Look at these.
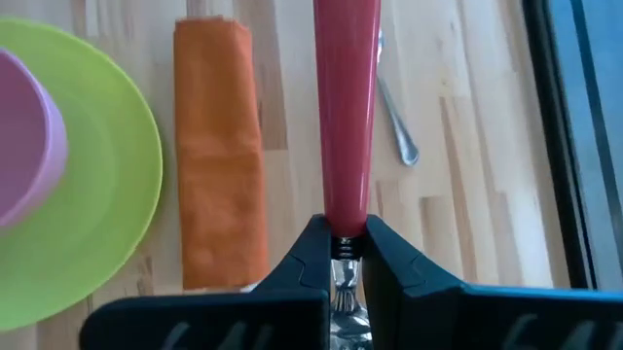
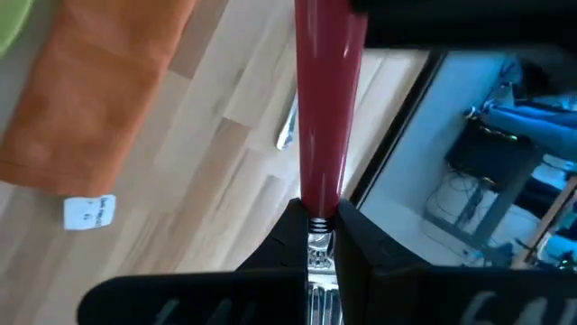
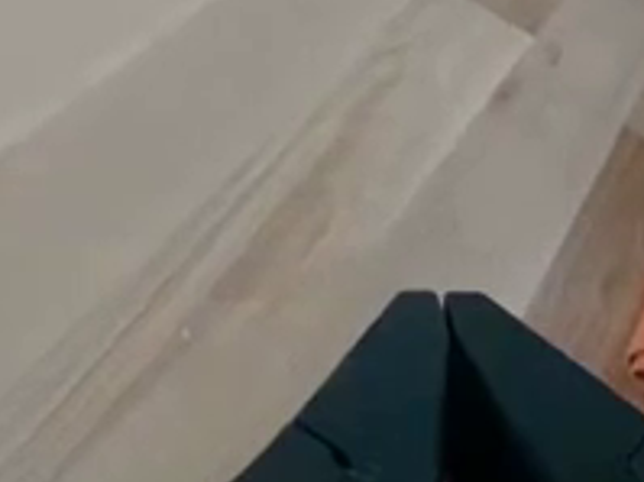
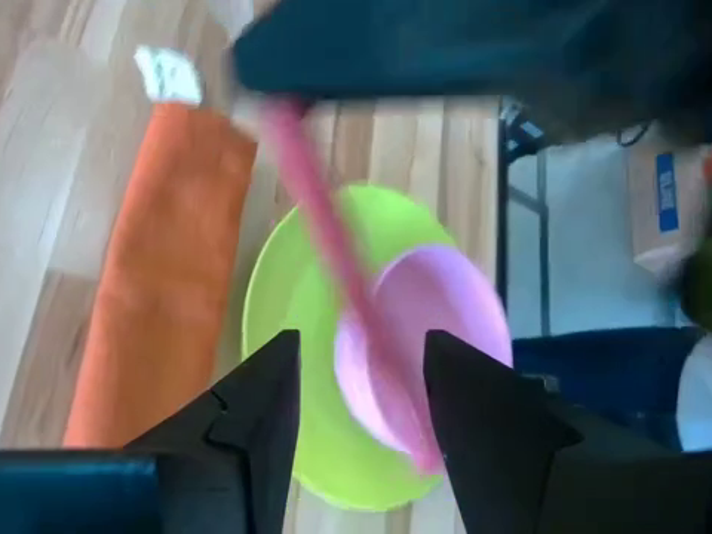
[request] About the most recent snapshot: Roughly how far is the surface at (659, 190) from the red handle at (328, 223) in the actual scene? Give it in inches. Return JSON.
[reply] {"answer_in": 136.4}
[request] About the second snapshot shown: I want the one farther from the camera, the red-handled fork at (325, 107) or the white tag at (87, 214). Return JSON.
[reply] {"answer": "white tag"}
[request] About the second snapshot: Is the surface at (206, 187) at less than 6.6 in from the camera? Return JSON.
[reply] {"answer": false}
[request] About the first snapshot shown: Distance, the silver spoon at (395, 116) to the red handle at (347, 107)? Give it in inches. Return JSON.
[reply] {"answer_in": 11.2}
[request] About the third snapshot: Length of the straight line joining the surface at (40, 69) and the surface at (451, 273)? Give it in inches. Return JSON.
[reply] {"answer_in": 5.1}
